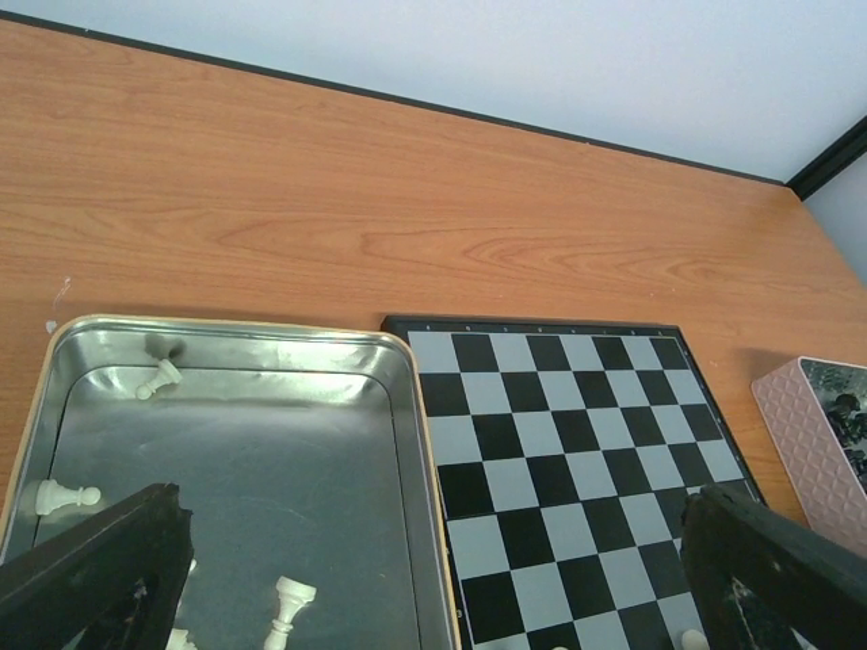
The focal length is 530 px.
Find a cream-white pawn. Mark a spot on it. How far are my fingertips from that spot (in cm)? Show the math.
Where the fingertips would meet: pixel (436, 520), depth ≈ 9.5 cm
Cream-white pawn: pixel (167, 375), depth ≈ 29.4 cm
Forward = object depth − fingertip depth = 29.4 − 9.5 = 19.9 cm
Right of the fingertips ≈ -14.7 cm
Down from the fingertips ≈ -0.7 cm
Straight-line distance = √(forward² + right² + down²) = √(19.9² + (-14.7)² + (-0.7)²) = 24.8 cm
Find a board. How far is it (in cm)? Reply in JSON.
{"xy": [576, 432], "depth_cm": 37.1}
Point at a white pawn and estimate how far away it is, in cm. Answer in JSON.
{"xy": [52, 494], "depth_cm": 24.6}
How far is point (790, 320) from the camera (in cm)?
58.5
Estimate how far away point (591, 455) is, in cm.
36.4
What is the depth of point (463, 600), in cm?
28.2
